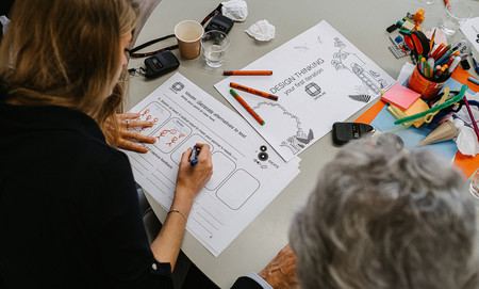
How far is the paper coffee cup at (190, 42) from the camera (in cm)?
112.9
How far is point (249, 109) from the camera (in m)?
1.05
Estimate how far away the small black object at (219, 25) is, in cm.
118.3
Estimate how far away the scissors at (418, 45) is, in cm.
108.2
